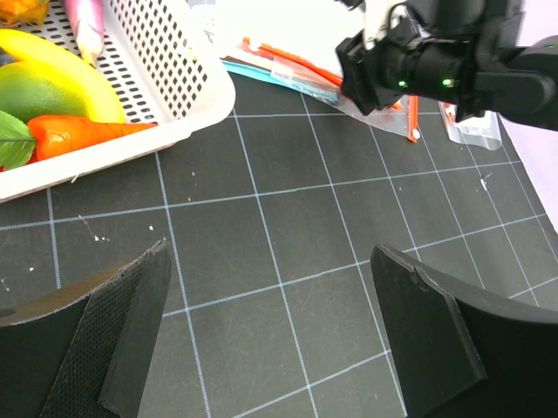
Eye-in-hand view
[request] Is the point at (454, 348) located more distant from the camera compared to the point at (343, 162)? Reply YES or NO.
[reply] NO
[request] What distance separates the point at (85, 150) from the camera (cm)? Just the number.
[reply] 24.1
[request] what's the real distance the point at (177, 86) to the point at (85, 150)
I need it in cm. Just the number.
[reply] 14.6
